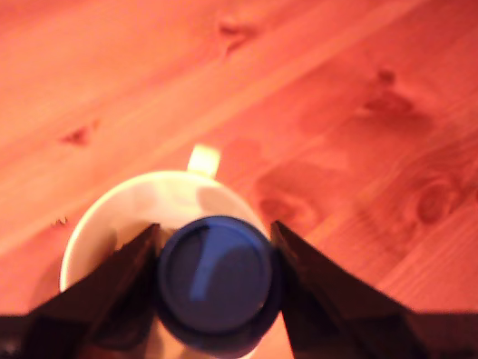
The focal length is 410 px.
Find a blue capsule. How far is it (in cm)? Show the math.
Pixel: (216, 284)
Opposite edges: (155, 287), (281, 287)
Span in pixels = 281 - 155 = 126 px
Real span ≈ 3.4 cm
Distance = focal length × real span / span in pixels = 410 × 3.4 / 126 = 11.1 cm
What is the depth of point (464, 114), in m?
0.317
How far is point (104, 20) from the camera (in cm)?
31.5
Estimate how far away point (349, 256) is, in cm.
25.2
